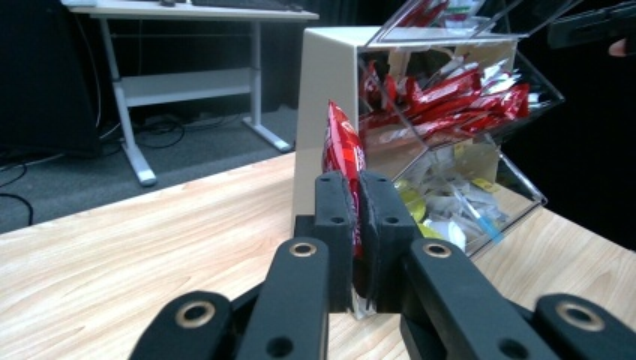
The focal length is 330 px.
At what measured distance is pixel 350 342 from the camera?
31.1 cm

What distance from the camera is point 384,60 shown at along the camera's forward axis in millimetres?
270

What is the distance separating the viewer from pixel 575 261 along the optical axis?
442 mm

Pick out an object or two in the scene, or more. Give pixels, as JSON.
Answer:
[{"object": "stick", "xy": [342, 147]}]

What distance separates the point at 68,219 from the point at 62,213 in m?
1.158

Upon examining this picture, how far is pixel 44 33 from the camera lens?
115.5 centimetres

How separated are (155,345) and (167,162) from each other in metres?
1.822

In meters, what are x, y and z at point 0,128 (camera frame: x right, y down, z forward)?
(-1.291, -0.212, 1.317)

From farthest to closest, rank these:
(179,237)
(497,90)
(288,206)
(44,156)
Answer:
(44,156) → (288,206) → (179,237) → (497,90)

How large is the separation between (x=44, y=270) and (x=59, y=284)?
28 millimetres

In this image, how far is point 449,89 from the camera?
0.256 meters

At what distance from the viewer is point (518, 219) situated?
377 mm

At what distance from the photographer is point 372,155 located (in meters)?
0.266

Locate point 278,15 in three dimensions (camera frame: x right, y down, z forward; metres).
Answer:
(-0.186, -0.765, 1.505)

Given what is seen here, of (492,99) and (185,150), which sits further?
(185,150)

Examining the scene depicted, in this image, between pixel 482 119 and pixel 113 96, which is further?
pixel 113 96

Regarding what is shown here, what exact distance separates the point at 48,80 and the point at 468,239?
5.138 ft

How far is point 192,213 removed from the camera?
43.5 cm
